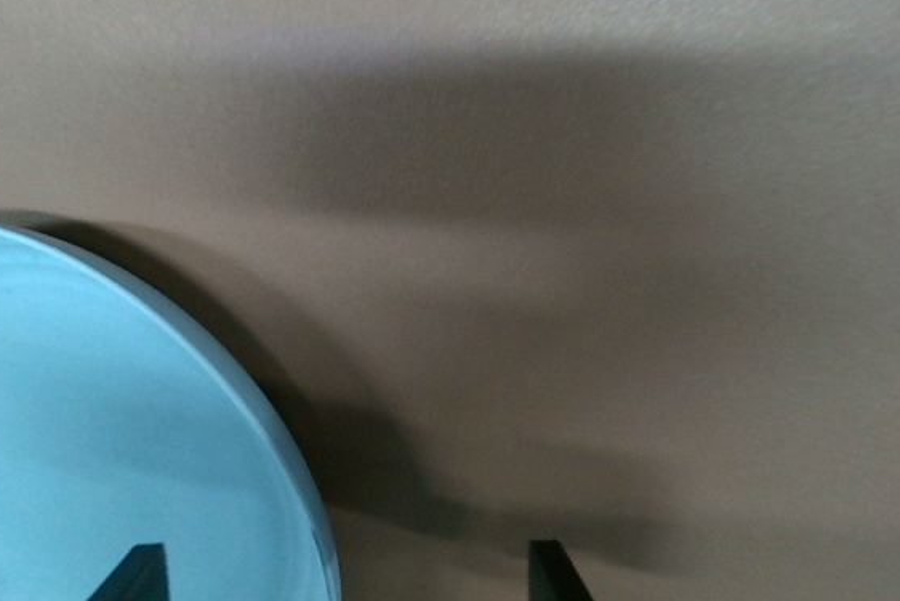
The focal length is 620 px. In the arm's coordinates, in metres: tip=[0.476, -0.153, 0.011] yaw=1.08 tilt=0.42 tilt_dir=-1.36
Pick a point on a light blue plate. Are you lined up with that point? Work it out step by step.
Light blue plate: at (64, 425)
Where the gripper would land: (373, 509)
Offset right in the picture ≈ -0.107 m
Offset up in the picture ≈ 0.011 m
Picture right, in the arm's axes = (cos(yaw), sin(yaw)) = (cos(1.08), sin(1.08)) = (0.471, 0.882)
Picture up, in the arm's axes = (-sin(yaw), cos(yaw)) = (-0.882, 0.471)
Move = offset right × picture right + offset up × picture up = -0.107 × (0.471, 0.882) + 0.011 × (-0.882, 0.471) = (-0.060, -0.089) m
Target = tip + move = (0.476, -0.153) + (-0.060, -0.089) = (0.416, -0.242) m
Distance to move = √((-0.060)² + (-0.089)²) = 0.107 m
Lined up (within 0.02 m)? 0.107 ≥ 0.02, so no
